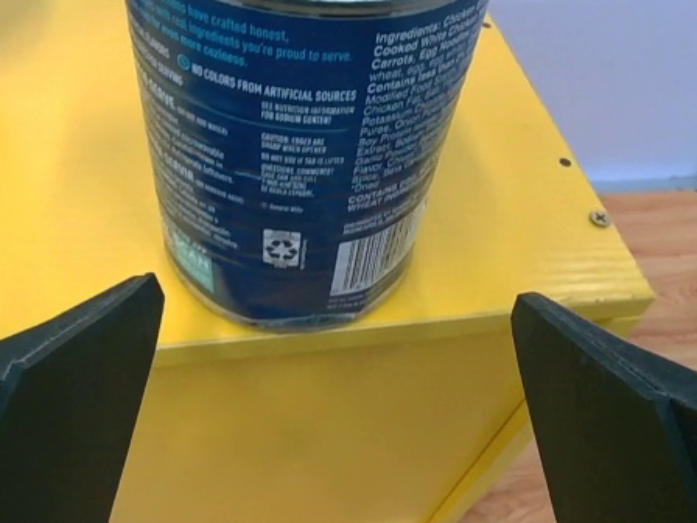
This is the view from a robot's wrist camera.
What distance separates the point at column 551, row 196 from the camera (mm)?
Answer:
Roughly 239 mm
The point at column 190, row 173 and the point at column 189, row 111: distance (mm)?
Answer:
Roughly 20 mm
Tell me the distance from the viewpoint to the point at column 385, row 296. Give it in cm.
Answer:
Roughly 19.5 cm
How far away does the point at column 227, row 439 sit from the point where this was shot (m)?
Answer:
Roughly 0.261 m
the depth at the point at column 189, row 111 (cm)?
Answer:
Roughly 12.8 cm
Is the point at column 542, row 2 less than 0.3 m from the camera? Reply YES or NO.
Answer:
NO
